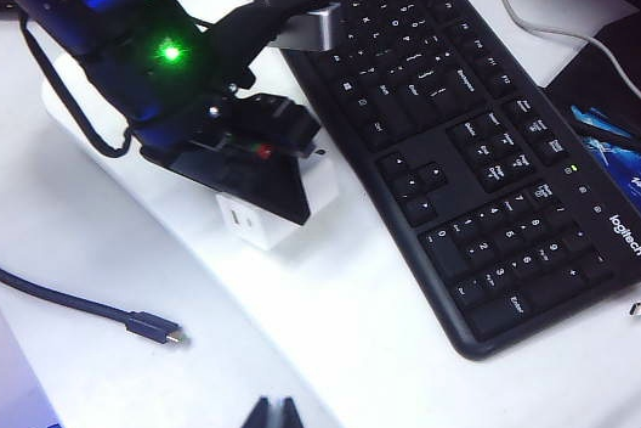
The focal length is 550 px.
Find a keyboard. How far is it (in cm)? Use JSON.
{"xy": [515, 231], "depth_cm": 36.0}
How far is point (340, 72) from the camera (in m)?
0.427
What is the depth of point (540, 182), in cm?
37.4
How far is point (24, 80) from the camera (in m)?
0.494
